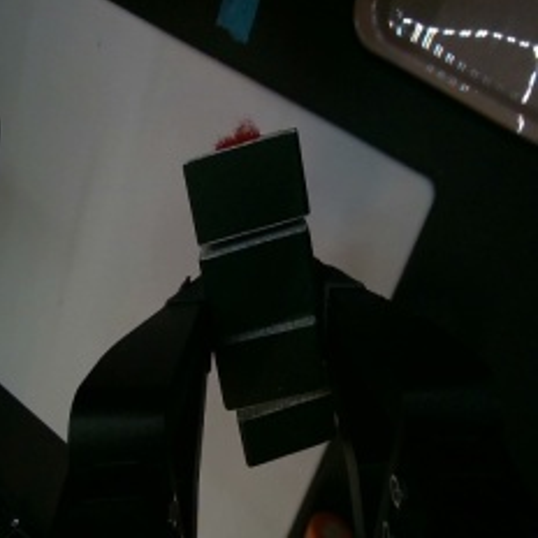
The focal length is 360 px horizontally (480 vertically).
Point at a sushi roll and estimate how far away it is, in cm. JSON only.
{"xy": [246, 195], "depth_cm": 10.8}
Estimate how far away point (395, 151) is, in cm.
21.9
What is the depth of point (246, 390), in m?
0.12
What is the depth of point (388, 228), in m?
0.22
